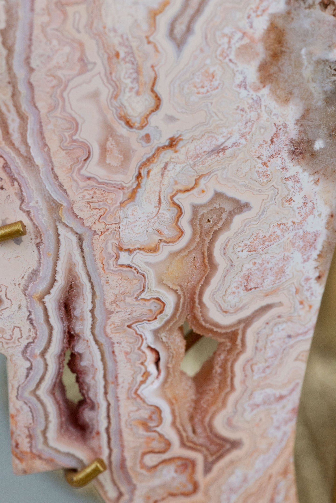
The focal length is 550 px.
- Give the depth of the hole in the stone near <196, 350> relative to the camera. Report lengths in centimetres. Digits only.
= 18.5
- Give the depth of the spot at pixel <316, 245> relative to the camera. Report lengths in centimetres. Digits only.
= 18.0
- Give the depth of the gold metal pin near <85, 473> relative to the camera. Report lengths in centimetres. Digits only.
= 18.1
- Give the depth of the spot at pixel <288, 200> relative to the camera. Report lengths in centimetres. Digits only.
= 17.5
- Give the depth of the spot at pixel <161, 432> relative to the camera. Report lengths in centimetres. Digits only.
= 18.6
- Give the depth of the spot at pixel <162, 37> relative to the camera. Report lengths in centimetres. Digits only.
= 15.5
